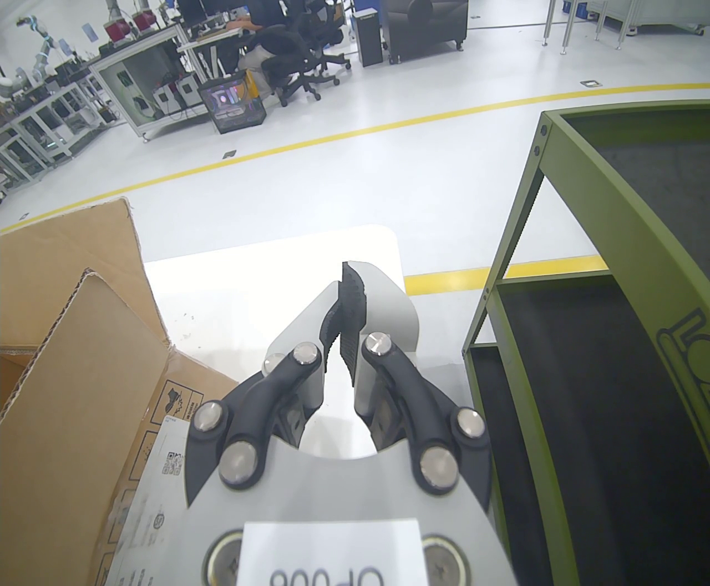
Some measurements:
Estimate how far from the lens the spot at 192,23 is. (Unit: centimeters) Seen from the camera, the spot at 192,23 lies at a depth of 246.9 cm.
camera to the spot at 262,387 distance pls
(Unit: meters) In this image, the depth of the spot at 262,387 is roughly 0.077 m.
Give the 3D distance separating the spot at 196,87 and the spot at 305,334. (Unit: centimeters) The estimated distance from the spot at 305,334 to the spot at 196,87 is 367.4 cm.
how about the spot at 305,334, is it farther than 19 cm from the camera No
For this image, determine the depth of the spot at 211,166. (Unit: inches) The spot at 211,166 sits 87.5 in from the camera.
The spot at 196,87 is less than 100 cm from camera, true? No
